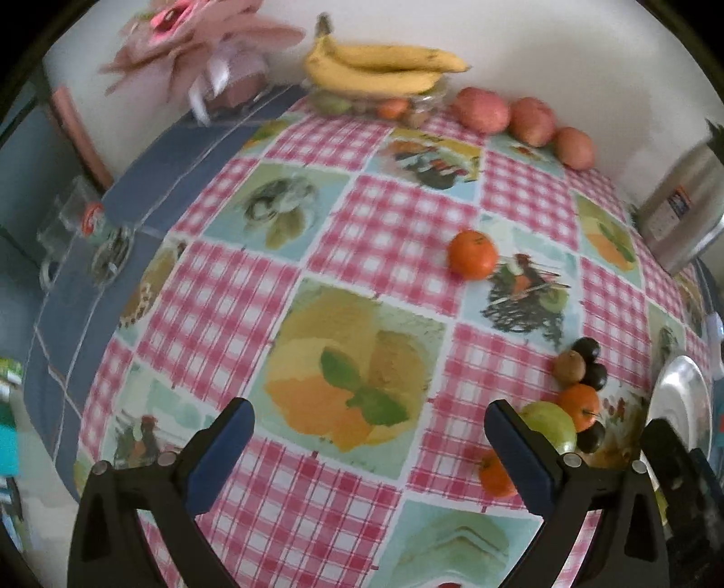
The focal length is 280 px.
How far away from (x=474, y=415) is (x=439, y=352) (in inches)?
2.02

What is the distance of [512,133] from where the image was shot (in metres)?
0.300

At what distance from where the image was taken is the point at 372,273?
209mm

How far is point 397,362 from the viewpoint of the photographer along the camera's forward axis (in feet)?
0.604

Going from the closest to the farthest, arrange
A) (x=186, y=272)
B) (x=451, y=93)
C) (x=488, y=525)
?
(x=488, y=525), (x=186, y=272), (x=451, y=93)

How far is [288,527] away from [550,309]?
0.849ft

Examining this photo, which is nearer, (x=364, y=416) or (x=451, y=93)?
(x=364, y=416)

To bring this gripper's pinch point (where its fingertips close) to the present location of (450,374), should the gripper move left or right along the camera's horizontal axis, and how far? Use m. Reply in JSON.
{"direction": "right", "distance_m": 0.057}

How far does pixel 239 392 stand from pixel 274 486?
0.225 feet

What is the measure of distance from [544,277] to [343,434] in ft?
0.695

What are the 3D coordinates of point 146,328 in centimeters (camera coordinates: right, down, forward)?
(-19.5, 0.9, 18.9)

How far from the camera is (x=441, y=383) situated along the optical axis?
0.179 metres

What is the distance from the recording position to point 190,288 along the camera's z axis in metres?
0.204

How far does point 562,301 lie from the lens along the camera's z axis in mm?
202

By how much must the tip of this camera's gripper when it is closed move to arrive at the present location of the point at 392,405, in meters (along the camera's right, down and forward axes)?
(0.017, 0.022, 0.043)

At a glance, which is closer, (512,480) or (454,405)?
(512,480)

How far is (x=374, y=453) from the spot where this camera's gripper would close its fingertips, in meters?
0.059

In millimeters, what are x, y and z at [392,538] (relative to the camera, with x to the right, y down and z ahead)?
(16, 140, 136)

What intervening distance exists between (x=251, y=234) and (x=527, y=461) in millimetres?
248

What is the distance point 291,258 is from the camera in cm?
21.4

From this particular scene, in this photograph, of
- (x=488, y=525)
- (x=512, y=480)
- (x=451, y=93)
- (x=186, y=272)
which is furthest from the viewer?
(x=451, y=93)

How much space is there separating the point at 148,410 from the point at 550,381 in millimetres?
318

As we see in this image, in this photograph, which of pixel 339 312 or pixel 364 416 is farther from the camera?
pixel 339 312

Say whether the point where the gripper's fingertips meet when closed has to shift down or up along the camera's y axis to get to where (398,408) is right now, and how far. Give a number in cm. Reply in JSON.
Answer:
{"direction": "down", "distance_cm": 2.4}

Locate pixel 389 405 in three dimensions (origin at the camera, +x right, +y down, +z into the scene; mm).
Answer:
(15, 56, 173)

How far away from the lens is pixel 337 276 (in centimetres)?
20.8

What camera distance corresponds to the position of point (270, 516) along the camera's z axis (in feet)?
0.457
